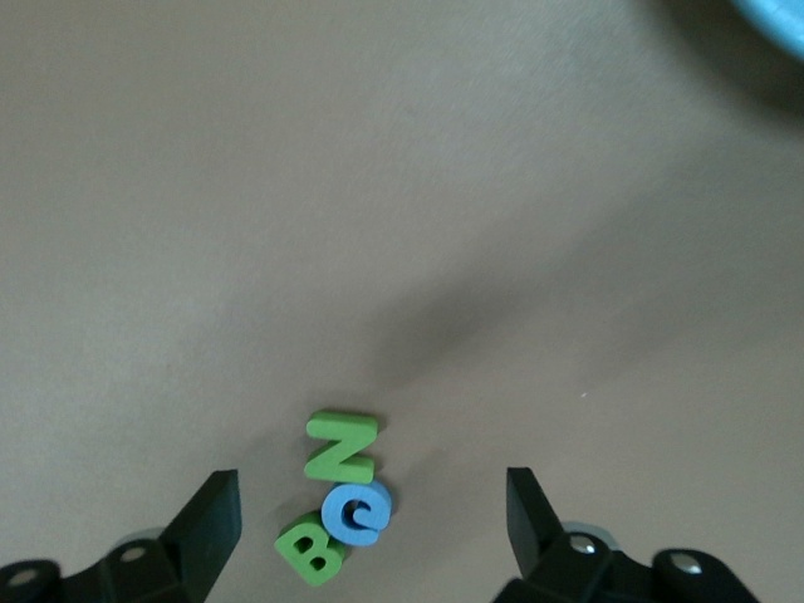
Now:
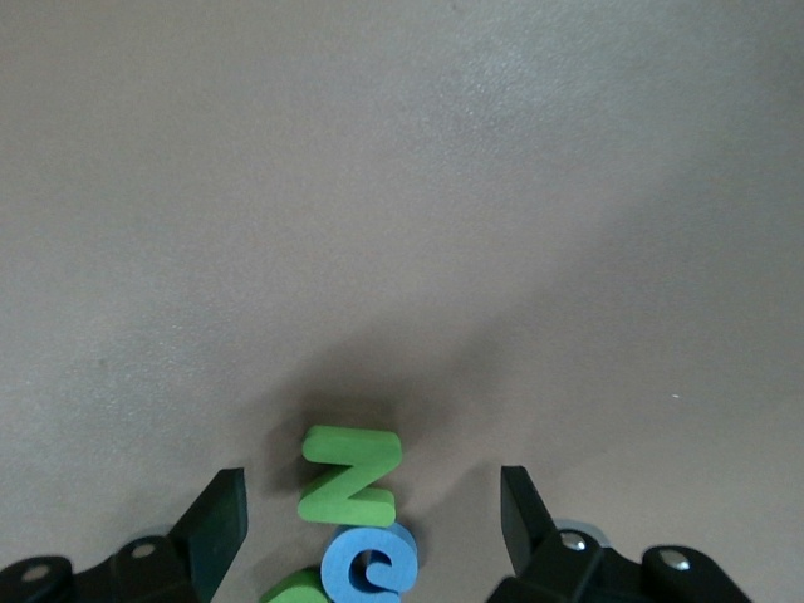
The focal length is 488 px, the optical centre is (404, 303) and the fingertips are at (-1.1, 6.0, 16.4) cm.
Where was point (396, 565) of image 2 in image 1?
[374, 511]
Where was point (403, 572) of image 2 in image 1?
[379, 515]
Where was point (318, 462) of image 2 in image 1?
[317, 438]
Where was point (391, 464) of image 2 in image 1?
[370, 439]
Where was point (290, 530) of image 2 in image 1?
[301, 484]
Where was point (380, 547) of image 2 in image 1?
[362, 498]
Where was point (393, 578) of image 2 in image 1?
[372, 520]
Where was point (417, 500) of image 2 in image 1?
[391, 464]
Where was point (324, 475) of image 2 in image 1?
[322, 446]
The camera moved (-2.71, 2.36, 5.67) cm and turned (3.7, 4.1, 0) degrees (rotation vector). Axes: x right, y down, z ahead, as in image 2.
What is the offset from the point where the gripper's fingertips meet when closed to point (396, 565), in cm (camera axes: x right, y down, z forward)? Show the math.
Same point in image 1: (374, 511)
Lens distortion: small
With the camera's turn undone = (374, 511) rotated by (-3.7, -4.1, 0) degrees = (337, 551)
Shift in x = 337 - 396 = -59 px
Pixels from centre = 337 - 404 = -67 px
Depth = (focal length * move right - pixels from centre * move ahead) / shift = (488 * (-2.71) - (-67) * 5.67) / (-59) = (-1322.48 - (-379.89)) / (-59) = -942.59 / (-59) = 16.0 cm
Right of the camera = (x - centre x) * depth / focal length = (396 - 404) * 16.0 / 488 = -0.3 cm
Down from the camera = (y - centre y) * depth / focal length = (565 - 303) * 16.0 / 488 = 8.6 cm
From the fingertips = (right, down, depth) - fingertips = (-0.3, 8.6, 16.0) - (-1.1, 6.0, 16.4) = (0.8, 2.6, -0.4) cm
Between the fingers? no
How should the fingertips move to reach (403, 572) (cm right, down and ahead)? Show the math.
Same point in image 1: (379, 515)
Lens distortion: small
With the camera's turn undone = (379, 515) rotated by (-3.7, -4.1, 0) degrees = (342, 555)
Shift in x = 342 - 403 = -61 px
Pixels from centre = 342 - 404 = -62 px
Depth = (focal length * move right - pixels from centre * move ahead) / shift = (488 * (-2.71) - (-62) * 5.67) / (-61) = (-1322.48 - (-351.54)) / (-61) = -970.94 / (-61) = 15.9 cm
Right of the camera = (x - centre x) * depth / focal length = (403 - 404) * 15.9 / 488 = 0.0 cm
Down from the camera = (y - centre y) * depth / focal length = (572 - 303) * 15.9 / 488 = 8.8 cm
From the fingertips = (right, down, depth) - fingertips = (0.0, 8.8, 15.9) - (-1.1, 6.0, 16.4) = (1.1, 2.8, -0.5) cm
Between the fingers? no
